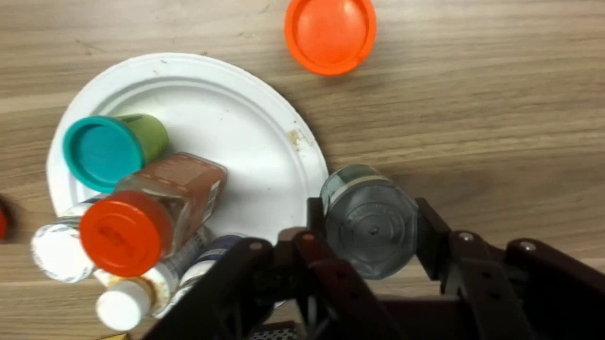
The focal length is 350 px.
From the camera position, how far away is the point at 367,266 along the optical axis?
162mm

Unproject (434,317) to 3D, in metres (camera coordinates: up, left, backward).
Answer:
(-0.037, -0.033, -0.089)

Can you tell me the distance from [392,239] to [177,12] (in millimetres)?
214

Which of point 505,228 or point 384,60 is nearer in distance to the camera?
point 384,60

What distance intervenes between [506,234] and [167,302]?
249 millimetres

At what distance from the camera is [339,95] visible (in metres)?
0.252

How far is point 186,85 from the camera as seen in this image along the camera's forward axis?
0.246 m

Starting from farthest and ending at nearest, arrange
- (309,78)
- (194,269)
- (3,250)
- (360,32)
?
(3,250) > (309,78) > (194,269) > (360,32)

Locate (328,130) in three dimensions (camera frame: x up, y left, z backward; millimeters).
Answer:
(31, -18, -259)

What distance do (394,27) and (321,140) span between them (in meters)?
0.093

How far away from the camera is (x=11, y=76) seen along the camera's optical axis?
0.271 m

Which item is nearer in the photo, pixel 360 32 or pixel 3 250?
pixel 360 32

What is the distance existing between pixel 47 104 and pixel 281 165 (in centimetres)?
19.2

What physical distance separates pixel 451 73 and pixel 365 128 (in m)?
0.069

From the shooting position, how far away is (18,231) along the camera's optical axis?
12.08 inches

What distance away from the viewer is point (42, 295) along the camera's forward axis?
1.061 feet

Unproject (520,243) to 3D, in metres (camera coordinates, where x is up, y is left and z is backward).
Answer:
(-0.025, -0.074, -0.119)

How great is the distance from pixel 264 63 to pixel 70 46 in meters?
0.148

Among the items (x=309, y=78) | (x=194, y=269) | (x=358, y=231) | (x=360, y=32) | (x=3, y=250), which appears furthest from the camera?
(x=3, y=250)

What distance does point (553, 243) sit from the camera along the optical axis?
0.266m

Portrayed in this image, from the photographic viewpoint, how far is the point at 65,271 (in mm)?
211

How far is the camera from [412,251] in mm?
162

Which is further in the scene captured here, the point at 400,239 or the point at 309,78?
the point at 309,78
